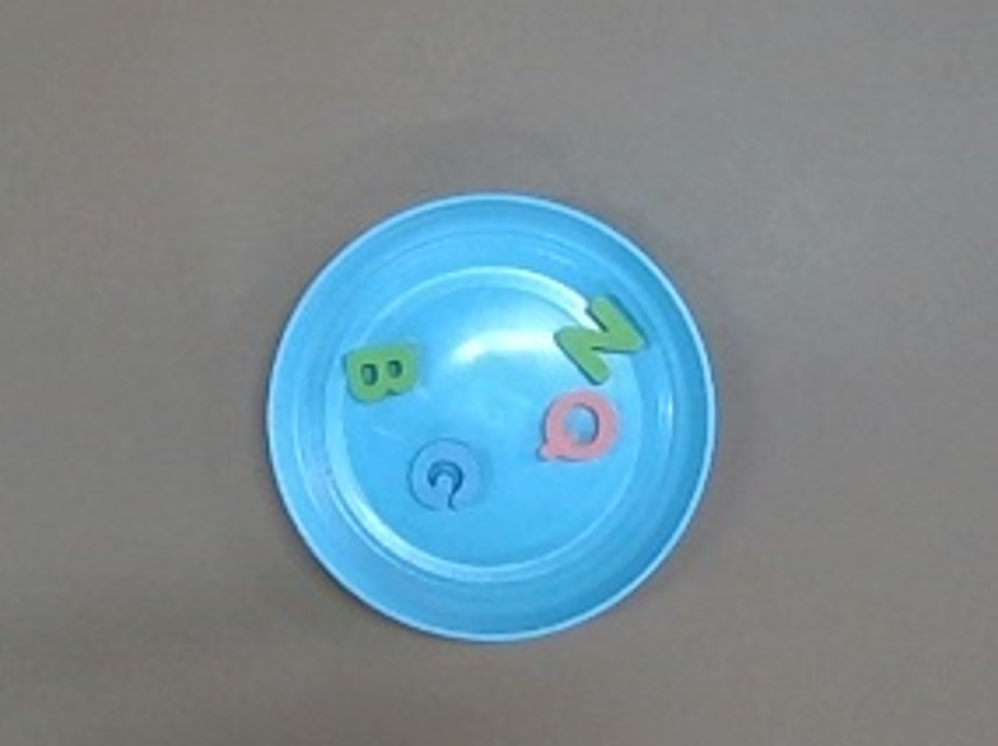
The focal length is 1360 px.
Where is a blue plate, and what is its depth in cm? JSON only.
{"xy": [499, 562], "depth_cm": 62.0}
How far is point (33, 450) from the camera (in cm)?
62.2
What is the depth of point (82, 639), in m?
0.623
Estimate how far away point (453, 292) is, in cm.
61.9
